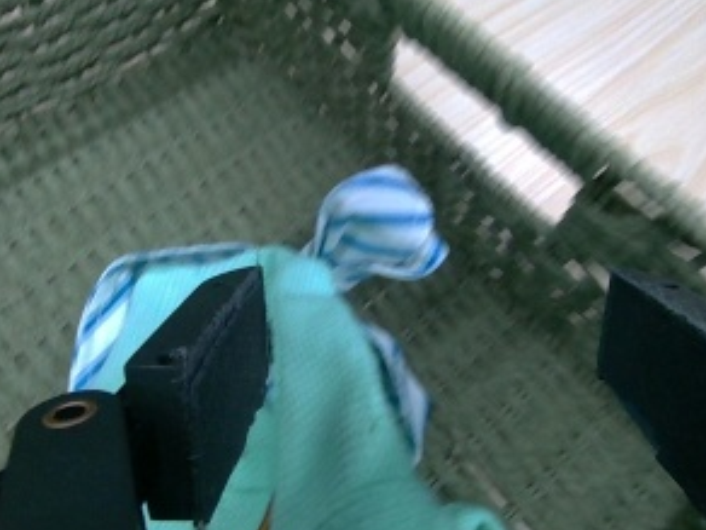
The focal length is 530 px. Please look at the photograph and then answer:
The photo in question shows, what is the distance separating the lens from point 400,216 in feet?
0.604

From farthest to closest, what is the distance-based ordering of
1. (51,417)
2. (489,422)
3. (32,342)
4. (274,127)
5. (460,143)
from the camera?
(274,127)
(32,342)
(489,422)
(460,143)
(51,417)

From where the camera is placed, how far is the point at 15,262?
0.814 ft

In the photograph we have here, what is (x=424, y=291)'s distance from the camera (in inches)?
9.21

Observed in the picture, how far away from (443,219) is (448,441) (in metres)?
0.094

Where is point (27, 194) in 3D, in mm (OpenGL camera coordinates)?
(-156, 34, -263)

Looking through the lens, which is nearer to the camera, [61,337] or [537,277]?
[537,277]

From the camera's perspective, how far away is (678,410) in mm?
76

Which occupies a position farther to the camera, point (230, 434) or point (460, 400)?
point (460, 400)

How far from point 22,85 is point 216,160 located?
0.100 metres

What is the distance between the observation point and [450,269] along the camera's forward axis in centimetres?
23.8

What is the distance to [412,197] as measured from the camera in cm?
18.6

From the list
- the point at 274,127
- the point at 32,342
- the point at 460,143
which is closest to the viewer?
the point at 460,143

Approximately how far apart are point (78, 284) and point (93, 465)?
207mm

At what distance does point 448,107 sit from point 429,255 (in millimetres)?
124

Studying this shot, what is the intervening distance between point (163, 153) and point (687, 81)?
0.288 meters

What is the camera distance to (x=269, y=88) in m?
0.285

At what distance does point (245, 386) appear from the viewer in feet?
0.292

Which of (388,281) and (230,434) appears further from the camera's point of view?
(388,281)

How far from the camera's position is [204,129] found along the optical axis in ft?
0.904

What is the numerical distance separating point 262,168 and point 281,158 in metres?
0.011

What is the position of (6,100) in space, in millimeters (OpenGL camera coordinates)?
(-169, 80, -267)

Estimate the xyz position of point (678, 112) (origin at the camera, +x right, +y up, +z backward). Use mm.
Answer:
(178, 83, -274)
